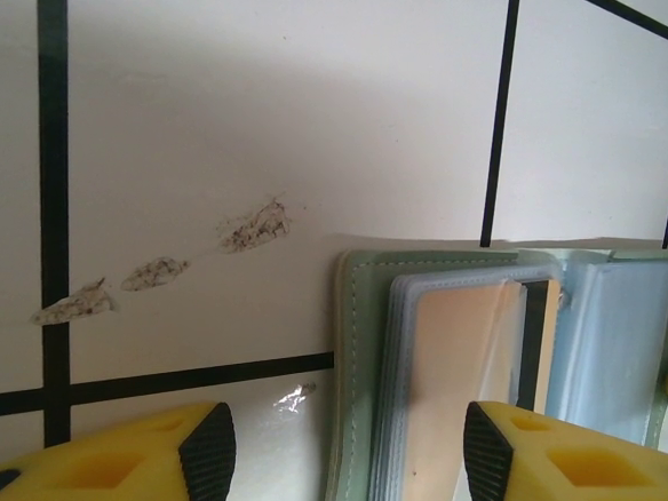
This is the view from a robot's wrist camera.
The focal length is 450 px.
Pixel x=217, y=241 has a depth from the camera of 8.7 centimetres.
In the depth comparison of pixel x=205, y=241 and the yellow-tan credit card at x=458, y=357, the closer one is pixel x=205, y=241.
The scene depth at the dark card at x=534, y=334 is 12.4 centimetres.
The nearer to the camera, of pixel x=363, y=378 and pixel x=113, y=106, is pixel x=113, y=106.
The vector from the yellow-tan credit card at x=458, y=357 to the dark card at x=534, y=334 has a length of 3.0 centimetres.
In the real scene, pixel x=103, y=404 and pixel x=339, y=104 are separated by 7.3 centimetres, point to point.
Pixel x=103, y=404 has a depth from the camera of 8.1 centimetres.
